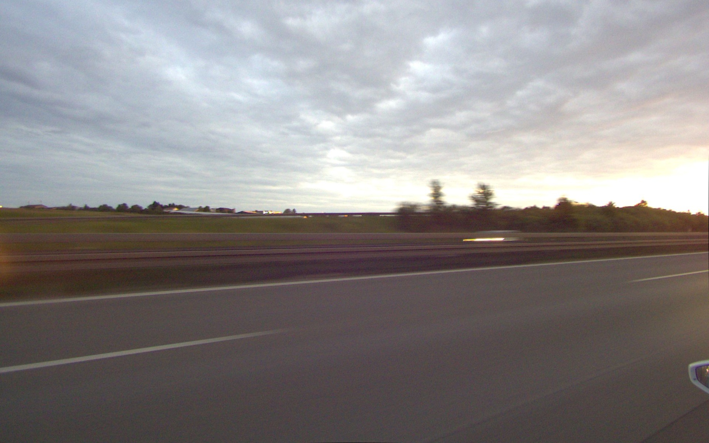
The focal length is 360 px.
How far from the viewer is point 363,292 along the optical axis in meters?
7.63

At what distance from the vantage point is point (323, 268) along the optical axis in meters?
11.0

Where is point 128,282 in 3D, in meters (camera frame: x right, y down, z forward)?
(-5.27, 1.29, 8.37)

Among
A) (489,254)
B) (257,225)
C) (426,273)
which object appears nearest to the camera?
(426,273)

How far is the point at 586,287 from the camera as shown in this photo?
870 cm

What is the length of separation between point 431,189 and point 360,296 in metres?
48.9

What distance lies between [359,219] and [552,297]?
40236mm

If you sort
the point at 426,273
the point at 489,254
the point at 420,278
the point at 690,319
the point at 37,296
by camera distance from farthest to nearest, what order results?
the point at 489,254, the point at 426,273, the point at 420,278, the point at 37,296, the point at 690,319

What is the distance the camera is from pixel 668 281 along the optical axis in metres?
9.88

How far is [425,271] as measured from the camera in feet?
36.7

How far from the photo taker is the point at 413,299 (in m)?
7.07

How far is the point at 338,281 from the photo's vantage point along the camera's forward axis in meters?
9.08

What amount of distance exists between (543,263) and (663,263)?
4.88 m

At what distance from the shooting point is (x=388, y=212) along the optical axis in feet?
176

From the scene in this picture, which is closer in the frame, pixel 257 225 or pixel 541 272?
pixel 541 272

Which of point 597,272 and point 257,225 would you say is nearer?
point 597,272

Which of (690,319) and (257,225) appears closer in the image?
(690,319)

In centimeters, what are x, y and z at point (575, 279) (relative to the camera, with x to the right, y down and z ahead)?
(600, 146, 1000)

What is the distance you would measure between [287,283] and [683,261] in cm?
1662

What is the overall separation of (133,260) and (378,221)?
137ft

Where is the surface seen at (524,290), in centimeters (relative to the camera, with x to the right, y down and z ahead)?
(385, 146, 835)

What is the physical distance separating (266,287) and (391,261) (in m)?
6.84

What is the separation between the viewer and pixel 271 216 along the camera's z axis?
42.5m
